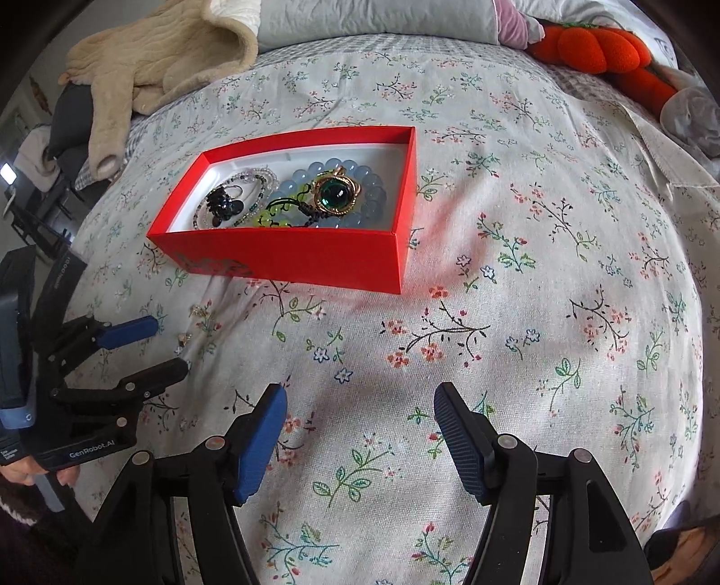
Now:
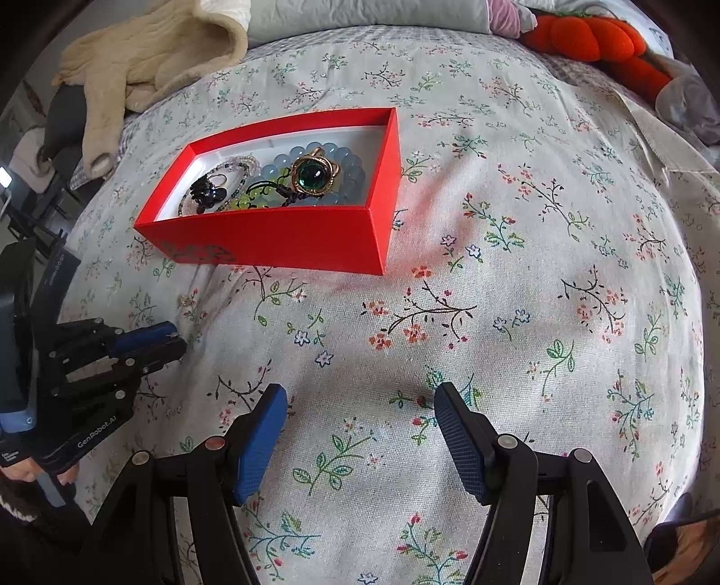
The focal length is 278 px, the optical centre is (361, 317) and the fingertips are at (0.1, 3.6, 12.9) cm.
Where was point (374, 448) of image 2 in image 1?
[392, 462]
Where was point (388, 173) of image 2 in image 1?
[409, 195]
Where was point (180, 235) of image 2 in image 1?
[195, 247]
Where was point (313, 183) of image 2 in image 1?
[336, 203]
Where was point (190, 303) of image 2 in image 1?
[204, 314]
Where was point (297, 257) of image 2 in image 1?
[316, 274]
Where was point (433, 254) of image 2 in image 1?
[449, 274]
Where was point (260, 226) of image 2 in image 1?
[281, 243]
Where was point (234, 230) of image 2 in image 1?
[253, 246]
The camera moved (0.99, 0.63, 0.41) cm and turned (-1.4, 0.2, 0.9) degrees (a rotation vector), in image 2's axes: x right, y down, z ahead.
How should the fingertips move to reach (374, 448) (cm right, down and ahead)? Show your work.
In image 1: (392, 462)
Lens distortion: too large to triangulate
Depth by eye ≈ 12.4 cm
Right of the camera ≈ 0.6 cm
Down from the camera ≈ 6.4 cm
Offset = (right, down, depth) − fingertips = (0.6, 6.4, 12.4) − (0.1, 3.6, 12.9) = (0.5, 2.8, -0.5) cm
Would the fingertips close on that exact spot? no
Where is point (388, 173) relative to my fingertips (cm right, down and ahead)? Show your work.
In image 1: (409, 195)
Lens distortion: large, but it has little effect on this depth
With the camera's turn undone = (409, 195) rotated by (1.4, -0.2, -0.9) degrees = (407, 186)
Disparity in x = 407 − 388 = 19 px
Pixels from centre = 407 − 361 = 46 px
Depth = (focal length × move right − pixels from centre × move ahead) / disparity = (278 × 0.99 − 46 × 0.41) / 19 = (275.22 − 18.86) / 19 = 256.36 / 19 = 13.5 cm
Right of the camera ≈ 1.5 cm
Down from the camera ≈ -7.7 cm
Offset = (right, down, depth) − fingertips = (1.5, -7.7, 13.5) − (0.1, 3.6, 12.9) = (1.4, -11.3, 0.6) cm
Would the fingertips close on that exact spot? no
